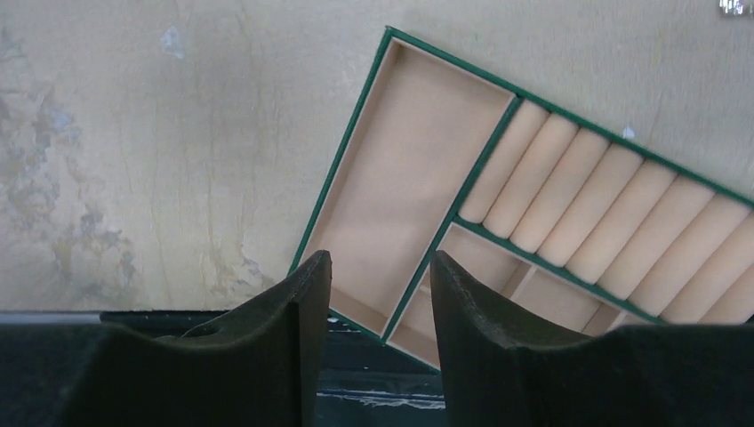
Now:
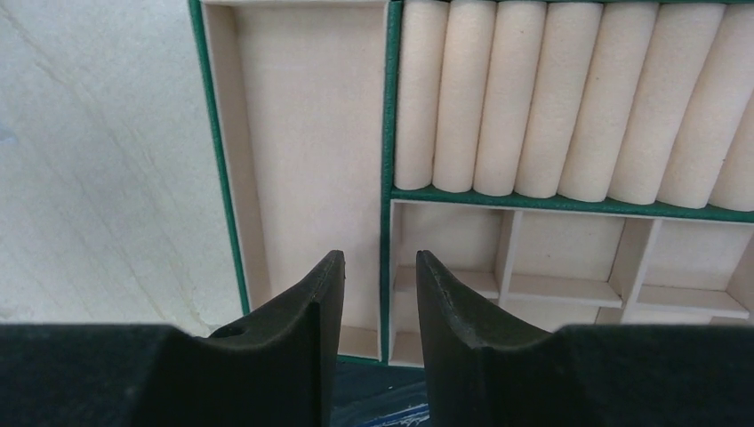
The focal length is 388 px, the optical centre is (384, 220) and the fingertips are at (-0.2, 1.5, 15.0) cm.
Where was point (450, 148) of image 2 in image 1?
[507, 204]
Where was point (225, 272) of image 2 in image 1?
[284, 222]
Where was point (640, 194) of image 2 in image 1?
[619, 290]
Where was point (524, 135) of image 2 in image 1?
[560, 217]
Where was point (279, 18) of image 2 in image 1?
[430, 67]
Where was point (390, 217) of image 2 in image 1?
[444, 234]
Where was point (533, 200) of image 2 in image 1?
[547, 264]
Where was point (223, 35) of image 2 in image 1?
[390, 62]
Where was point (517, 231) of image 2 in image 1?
[526, 281]
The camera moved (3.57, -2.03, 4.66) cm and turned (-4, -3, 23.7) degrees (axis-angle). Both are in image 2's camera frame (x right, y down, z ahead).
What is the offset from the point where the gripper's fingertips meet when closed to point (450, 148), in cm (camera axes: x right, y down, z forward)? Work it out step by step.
Match in image 1: (507, 204)
Lens distortion: small
With the camera's turn undone = (507, 204) rotated by (4, 3, -23.7) degrees = (508, 123)
Shift in x = 508 − 450 = 58 px
Pixels from centre = 508 − 384 = 124 px
Depth = (focal length × move right − pixels from centre × move ahead) ÷ shift = (388 × 3.57 − 124 × 4.66) ÷ 58 = (1385.16 − 577.84) ÷ 58 = 807.32 ÷ 58 = 13.9 cm
Right of the camera = (x − centre x) × depth ÷ focal length = (450 − 384) × 13.9 ÷ 388 = 2.4 cm
Down from the camera = (y − centre y) × depth ÷ focal length = (148 − 220) × 13.9 ÷ 388 = -2.6 cm
From the fingertips = (right, down, depth) − fingertips = (2.4, -2.6, 13.9) − (-0.2, 1.5, 15.0) = (2.6, -4.1, -1.1) cm
Between the fingers? no
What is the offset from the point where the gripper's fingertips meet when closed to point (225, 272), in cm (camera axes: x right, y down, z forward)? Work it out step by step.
Match in image 1: (284, 222)
Lens distortion: small
With the camera's turn undone = (284, 222) rotated by (4, 3, -23.7) degrees = (309, 231)
Shift in x = 309 − 225 = 84 px
Pixels from centre = 309 − 384 = -75 px
Depth = (focal length × move right − pixels from centre × move ahead) ÷ shift = (388 × 3.57 − (-75) × 4.66) ÷ 84 = (1385.16 − (-349.5)) ÷ 84 = 1734.66 ÷ 84 = 20.7 cm
Right of the camera = (x − centre x) × depth ÷ focal length = (225 − 384) × 20.7 ÷ 388 = -8.5 cm
Down from the camera = (y − centre y) × depth ÷ focal length = (272 − 220) × 20.7 ÷ 388 = 2.8 cm
From the fingertips = (right, down, depth) − fingertips = (-8.5, 2.8, 20.7) − (-0.2, 1.5, 15.0) = (-8.3, 1.3, 5.7) cm
Between the fingers? no
